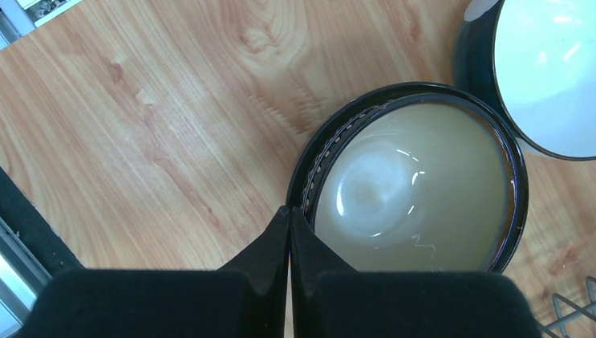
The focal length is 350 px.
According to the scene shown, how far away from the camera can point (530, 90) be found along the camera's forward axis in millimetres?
227

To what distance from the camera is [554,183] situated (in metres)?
0.25

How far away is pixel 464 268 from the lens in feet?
0.61

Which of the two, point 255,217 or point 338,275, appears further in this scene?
point 255,217

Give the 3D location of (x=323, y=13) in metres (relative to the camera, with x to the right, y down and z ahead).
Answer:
(0.015, -0.095, 0.211)

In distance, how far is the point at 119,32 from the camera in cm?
19.4

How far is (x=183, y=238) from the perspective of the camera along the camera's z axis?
0.22 metres

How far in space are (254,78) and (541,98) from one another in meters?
0.19

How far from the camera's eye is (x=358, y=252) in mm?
198

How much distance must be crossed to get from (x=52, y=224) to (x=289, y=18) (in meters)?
0.19

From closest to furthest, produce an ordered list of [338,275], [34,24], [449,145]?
[338,275] < [449,145] < [34,24]

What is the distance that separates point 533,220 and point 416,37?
0.16m

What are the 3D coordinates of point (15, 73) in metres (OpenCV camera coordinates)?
(-0.160, -0.054, 0.189)

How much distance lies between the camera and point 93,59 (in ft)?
0.64

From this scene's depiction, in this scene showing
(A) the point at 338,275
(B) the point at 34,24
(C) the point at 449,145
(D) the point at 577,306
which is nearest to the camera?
(A) the point at 338,275

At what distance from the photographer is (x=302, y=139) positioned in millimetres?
221

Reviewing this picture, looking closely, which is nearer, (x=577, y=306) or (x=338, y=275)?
(x=338, y=275)

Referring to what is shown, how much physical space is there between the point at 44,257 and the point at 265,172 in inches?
5.96

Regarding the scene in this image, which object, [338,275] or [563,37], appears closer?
[338,275]

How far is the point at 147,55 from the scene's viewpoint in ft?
0.65

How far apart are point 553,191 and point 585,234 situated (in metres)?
0.05

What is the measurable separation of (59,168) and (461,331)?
0.759 ft

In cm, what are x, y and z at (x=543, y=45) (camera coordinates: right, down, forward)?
(15.3, -7.7, 21.8)
